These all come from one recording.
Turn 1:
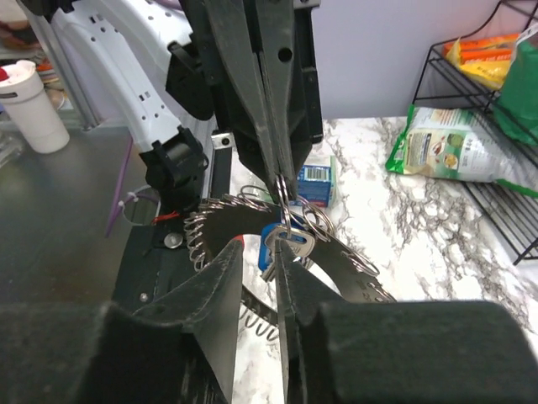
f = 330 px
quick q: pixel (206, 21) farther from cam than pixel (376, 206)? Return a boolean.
false
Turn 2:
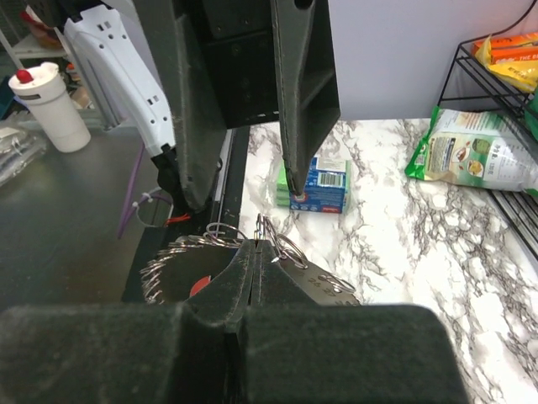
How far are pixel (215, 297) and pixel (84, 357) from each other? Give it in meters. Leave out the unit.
0.054
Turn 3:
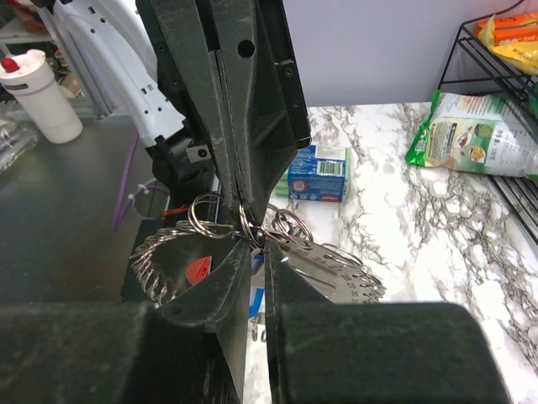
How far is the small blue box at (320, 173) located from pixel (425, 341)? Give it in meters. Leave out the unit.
0.497
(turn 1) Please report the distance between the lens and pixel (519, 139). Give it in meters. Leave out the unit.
0.484
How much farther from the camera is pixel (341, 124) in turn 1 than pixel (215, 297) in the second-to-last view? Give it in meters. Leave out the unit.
0.672
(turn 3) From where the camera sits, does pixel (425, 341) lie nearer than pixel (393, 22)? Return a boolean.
true
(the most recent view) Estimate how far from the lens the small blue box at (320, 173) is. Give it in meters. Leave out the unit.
0.520
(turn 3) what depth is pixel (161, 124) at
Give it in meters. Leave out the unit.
0.452
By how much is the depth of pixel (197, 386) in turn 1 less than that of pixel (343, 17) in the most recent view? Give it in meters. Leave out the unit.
0.545
